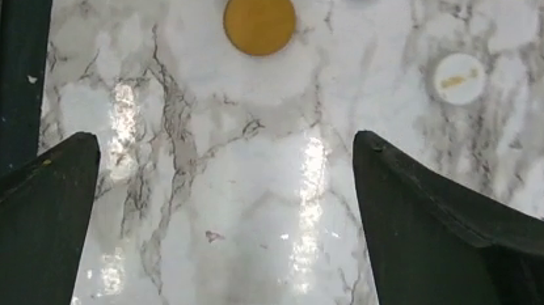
In the camera image, which side of the gripper is the white cap at 458,80 on: left or right? Answer: Right
Would a 6 in advance of the gripper push its fingertips past the spot where they're even with the white cap at 458,80? Answer yes or no. Answer: Yes
